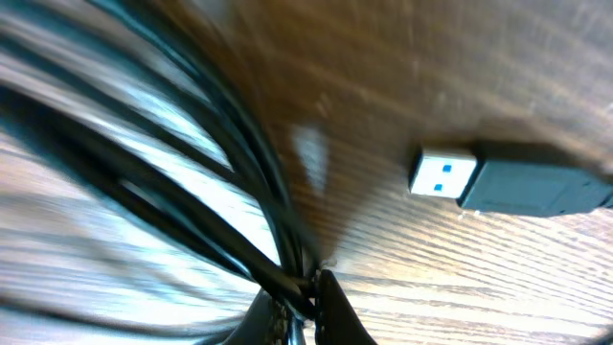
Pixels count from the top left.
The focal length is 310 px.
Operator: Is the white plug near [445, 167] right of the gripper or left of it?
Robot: Right for the white plug near [445, 167].
